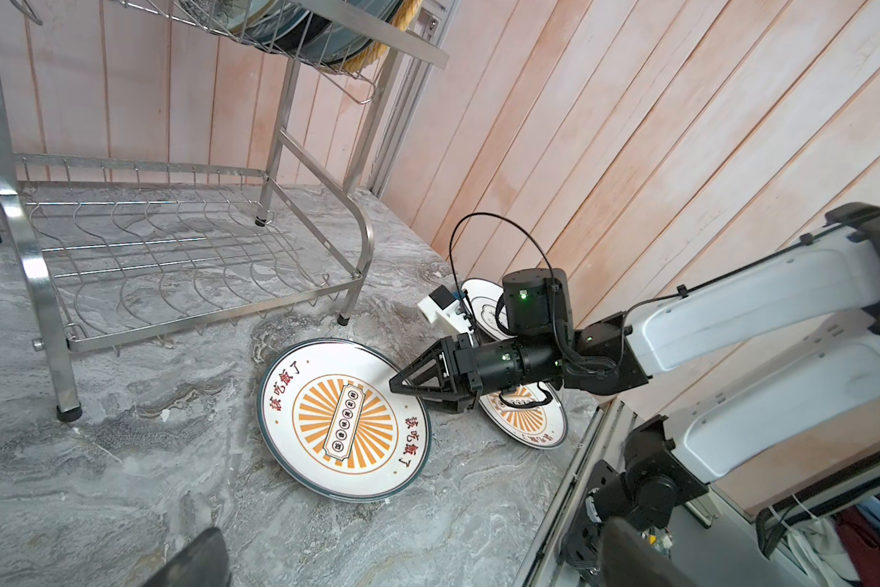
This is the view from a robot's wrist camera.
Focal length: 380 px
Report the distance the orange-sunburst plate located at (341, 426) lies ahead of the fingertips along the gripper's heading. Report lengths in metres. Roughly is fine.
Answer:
0.27 metres
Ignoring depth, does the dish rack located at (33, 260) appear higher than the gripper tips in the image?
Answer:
yes
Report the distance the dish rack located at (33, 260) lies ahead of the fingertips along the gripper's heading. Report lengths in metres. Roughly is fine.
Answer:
0.18 metres
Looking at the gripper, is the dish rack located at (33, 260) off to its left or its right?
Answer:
left
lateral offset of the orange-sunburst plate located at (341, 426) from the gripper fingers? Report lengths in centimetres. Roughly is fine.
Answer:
left 8 centimetres
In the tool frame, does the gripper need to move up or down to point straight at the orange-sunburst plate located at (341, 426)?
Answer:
down
